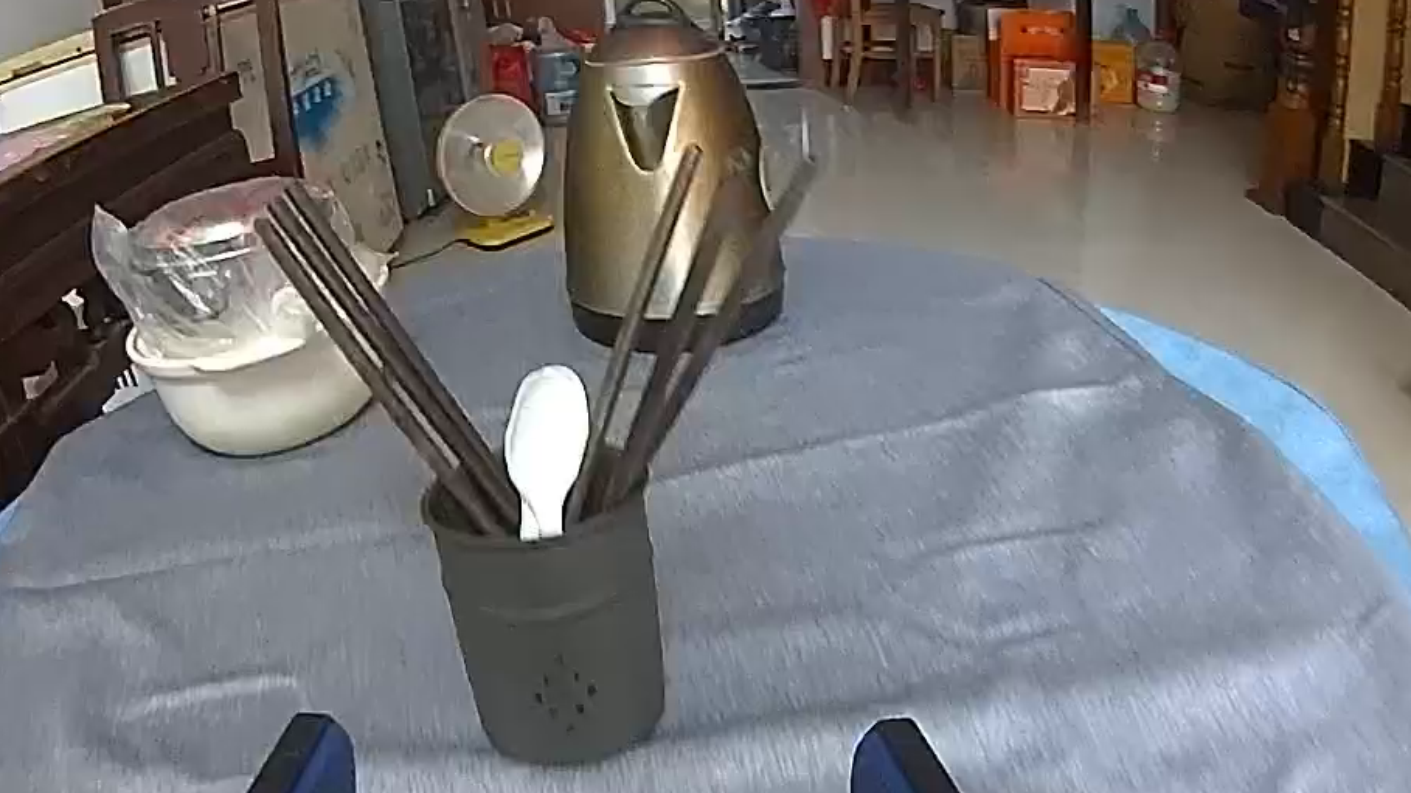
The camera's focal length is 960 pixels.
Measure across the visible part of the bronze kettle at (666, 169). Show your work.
Physical size ≈ 12.9 cm
Edges: (565, 169), (759, 169)
Size in pixels = 759 - 565 = 194 px
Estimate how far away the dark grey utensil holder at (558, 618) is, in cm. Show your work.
Physical size ≈ 7.1 cm
Edges: (457, 631), (657, 611)
Size in pixels = sqrt((657 - 457)^2 + (631 - 611)^2) = 201 px
Distance = focal length * physical size / size in pixels = 960 * 7.1 / 201 = 33.9 cm
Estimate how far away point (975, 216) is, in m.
2.560
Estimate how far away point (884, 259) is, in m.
0.747
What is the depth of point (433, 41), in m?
3.063
